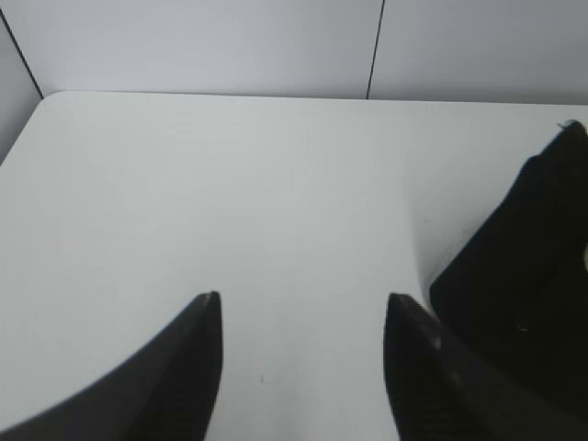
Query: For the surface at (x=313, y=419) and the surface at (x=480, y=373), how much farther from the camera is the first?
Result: Approximately 19.8 cm.
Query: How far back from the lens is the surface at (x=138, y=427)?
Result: Approximately 6.4 cm.
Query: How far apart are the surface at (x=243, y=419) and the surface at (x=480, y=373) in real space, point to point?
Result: Approximately 23.0 cm.
